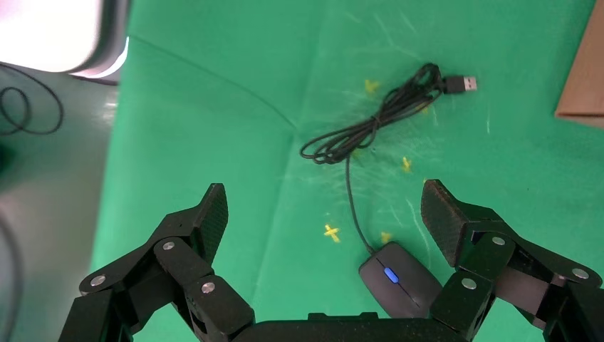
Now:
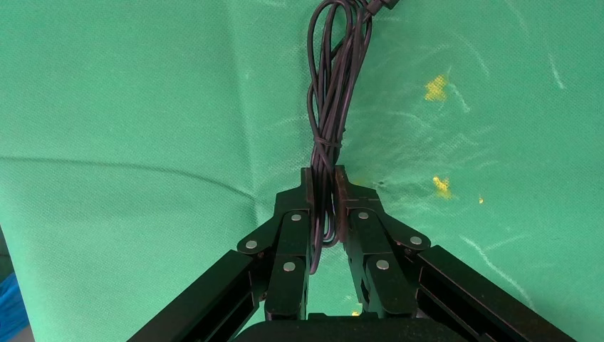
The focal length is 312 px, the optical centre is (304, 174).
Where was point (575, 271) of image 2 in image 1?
hidden
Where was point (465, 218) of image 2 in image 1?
[412, 188]
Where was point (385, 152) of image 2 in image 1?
[383, 131]
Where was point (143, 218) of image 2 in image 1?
[220, 116]
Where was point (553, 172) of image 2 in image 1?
[467, 178]
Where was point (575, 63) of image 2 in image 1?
[499, 121]
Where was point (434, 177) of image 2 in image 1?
[404, 157]
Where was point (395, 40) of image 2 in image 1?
[412, 68]
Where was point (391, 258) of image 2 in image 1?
on the gripper
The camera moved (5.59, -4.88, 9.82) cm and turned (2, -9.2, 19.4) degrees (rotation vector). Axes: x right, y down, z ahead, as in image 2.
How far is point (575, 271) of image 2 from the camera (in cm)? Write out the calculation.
Match in image 1: hidden, so can't triangulate
Depth by eye ≈ 20.1 cm
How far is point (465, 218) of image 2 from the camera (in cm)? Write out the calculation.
Match in image 1: (412, 188)
Lens distortion: small
Corrected for the turn = (412, 188) rotated by (-2, 9.2, -19.4) degrees = (471, 152)
Disparity in y = 152 − 218 = -66 px
Pixels from centre = 152 − 174 = -22 px
Depth = (focal length × move down − pixels from centre × move ahead) / disparity = (312 × (-4.88) − (-22) × 9.82) / (-66) = (-1522.56 − (-216.04)) / (-66) = -1306.52 / (-66) = 19.8 cm
